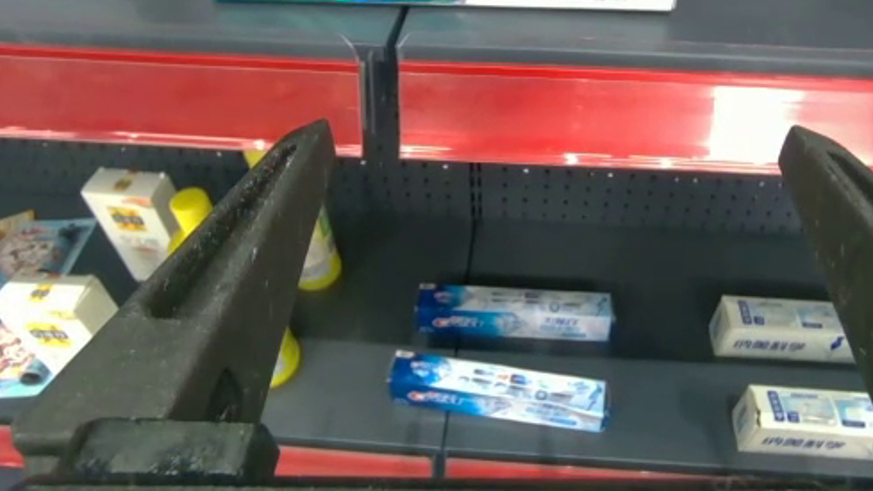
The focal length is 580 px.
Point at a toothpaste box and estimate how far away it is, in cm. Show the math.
Location: (436, 382)
Edge pixels: (390, 375), (605, 408)
Span in the image = sqrt((605 - 390)^2 + (408 - 375)^2) = 218 px
True span ≈ 19.9 cm
Distance = focal length * true span / span in the image = 580 * 19.9 / 218 = 52.9 cm
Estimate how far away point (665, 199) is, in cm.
71.7
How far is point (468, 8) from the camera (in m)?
0.267
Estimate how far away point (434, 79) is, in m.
0.239
